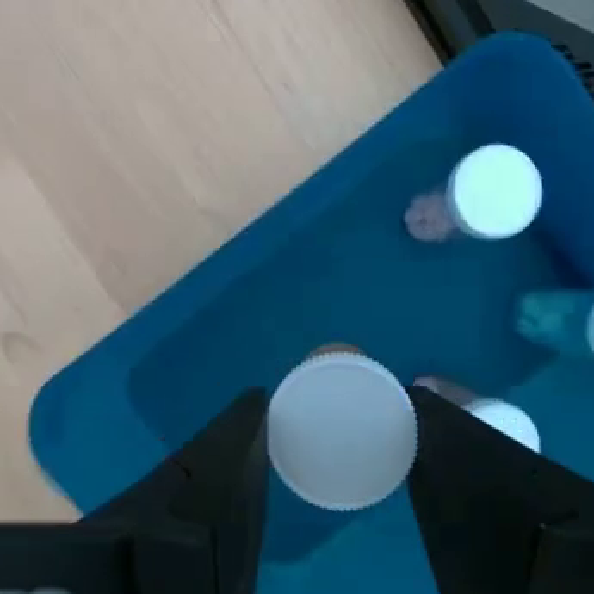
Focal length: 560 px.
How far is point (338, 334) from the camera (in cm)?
22.2
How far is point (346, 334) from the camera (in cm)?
22.2
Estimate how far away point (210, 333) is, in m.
0.219
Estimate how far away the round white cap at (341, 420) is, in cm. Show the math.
True size ≈ 2.6 cm
Edge pixels: (341, 352), (341, 510)
Size in the image = 510 - 352 = 158 px
Depth = focal length * true size / size in the image = 560 * 2.6 / 158 = 9.2 cm
